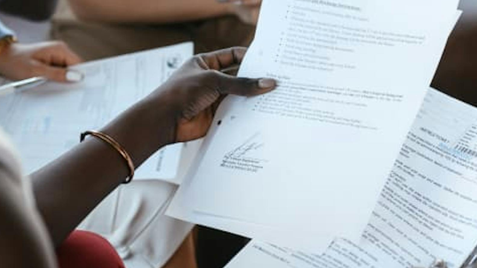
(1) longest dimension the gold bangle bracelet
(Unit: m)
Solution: 0.06
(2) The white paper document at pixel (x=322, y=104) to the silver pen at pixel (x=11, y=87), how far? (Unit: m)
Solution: 0.51
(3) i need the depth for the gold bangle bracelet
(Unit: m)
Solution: 1.57
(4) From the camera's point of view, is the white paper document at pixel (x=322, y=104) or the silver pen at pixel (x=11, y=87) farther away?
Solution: silver pen
